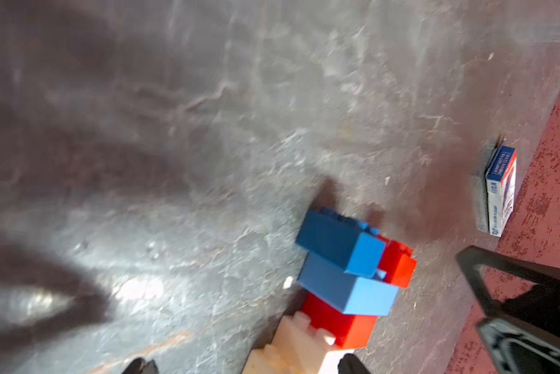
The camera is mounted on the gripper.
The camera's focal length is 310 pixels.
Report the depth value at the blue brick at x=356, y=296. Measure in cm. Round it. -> 16 centimeters
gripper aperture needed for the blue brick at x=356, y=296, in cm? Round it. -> 2 centimeters
